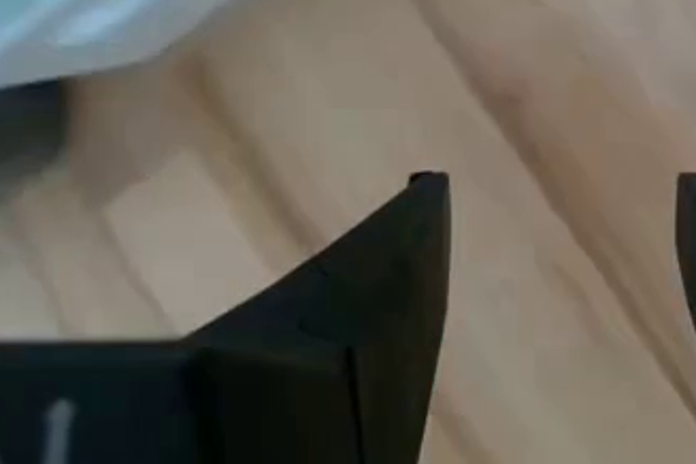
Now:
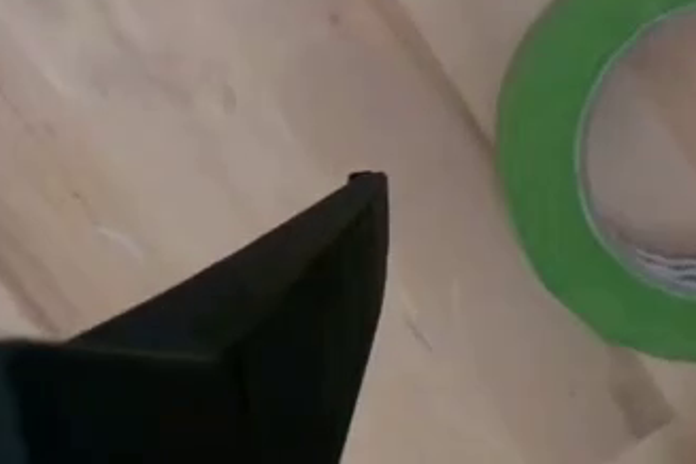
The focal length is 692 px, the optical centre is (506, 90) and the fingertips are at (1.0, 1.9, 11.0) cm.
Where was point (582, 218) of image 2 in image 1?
out of view
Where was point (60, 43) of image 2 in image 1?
[661, 60]
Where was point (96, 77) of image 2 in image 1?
[691, 88]
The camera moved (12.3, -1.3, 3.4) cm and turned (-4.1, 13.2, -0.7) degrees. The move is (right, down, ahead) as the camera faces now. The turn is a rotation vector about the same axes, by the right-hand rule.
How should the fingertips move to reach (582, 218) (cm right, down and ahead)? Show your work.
Match in image 1: out of view, so can't triangulate
Depth: about 19.2 cm
Right of the camera = (x - centre x) * depth / focal length = (582 - 506) * 19.2 / 692 = 2.1 cm
Down from the camera = (y - centre y) * depth / focal length = (218 - 90) * 19.2 / 692 = 3.6 cm
From the fingertips = (right, down, depth) - fingertips = (2.1, 3.6, 19.2) - (1.0, 1.9, 11.0) = (1.1, 1.7, 8.2) cm
Would the fingertips close on that exact spot? no
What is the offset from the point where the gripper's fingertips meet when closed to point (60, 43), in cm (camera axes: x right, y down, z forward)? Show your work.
Match in image 1: (661, 60)
Lens distortion: small
Corrected for the turn = (661, 60) rotated by (4.1, -13.2, 0.7) degrees = (500, 12)
Shift in x = 500 - 60 = 440 px
Pixels from centre = 500 - 506 = -6 px
Depth = (focal length * move right - pixels from centre * move ahead) / shift = (692 * 12.3 - (-6) * 3.4) / 440 = (8511.6 - (-20.4)) / 440 = 8532 / 440 = 19.4 cm
Right of the camera = (x - centre x) * depth / focal length = (60 - 506) * 19.4 / 692 = -12.5 cm
Down from the camera = (y - centre y) * depth / focal length = (43 - 90) * 19.4 / 692 = -1.3 cm
From the fingertips = (right, down, depth) - fingertips = (-12.5, -1.3, 19.4) - (1.0, 1.9, 11.0) = (-13.5, -3.2, 8.4) cm
Would the fingertips close on that exact spot? no
